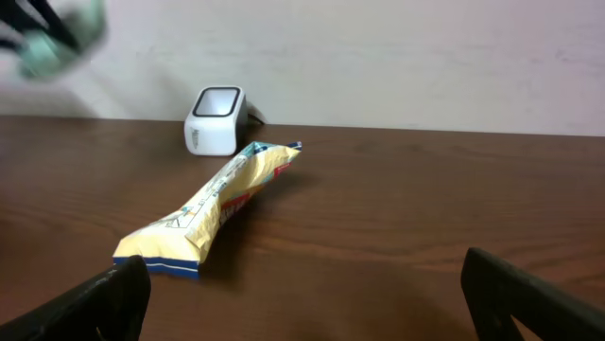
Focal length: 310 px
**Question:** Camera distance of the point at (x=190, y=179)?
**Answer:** Estimated at 458 millimeters.

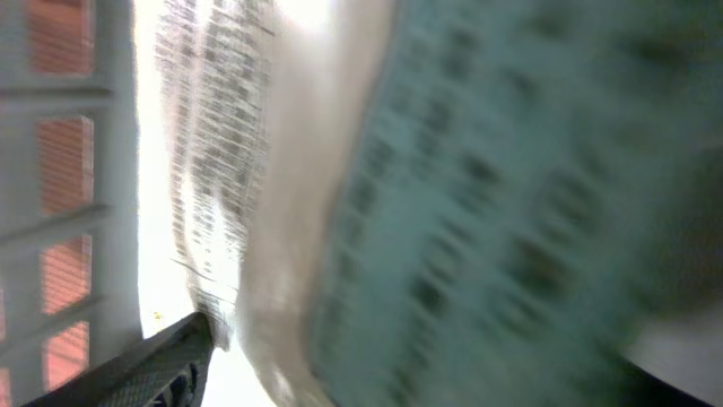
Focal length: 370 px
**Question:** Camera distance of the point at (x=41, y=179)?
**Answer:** Estimated at 89 millimeters.

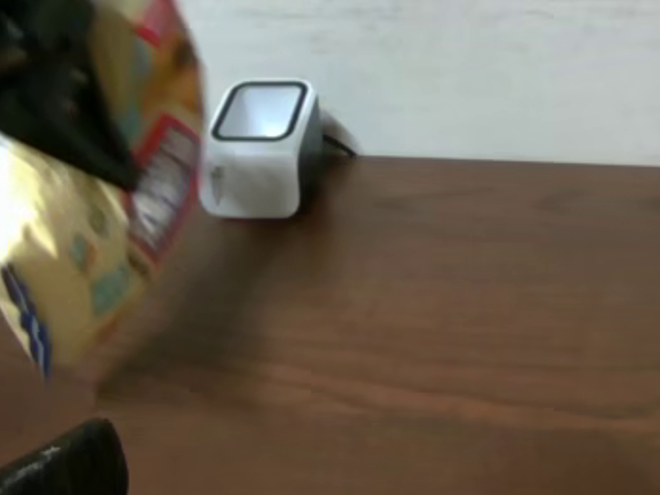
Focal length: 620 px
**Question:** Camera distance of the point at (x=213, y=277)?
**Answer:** Estimated at 464 millimeters.

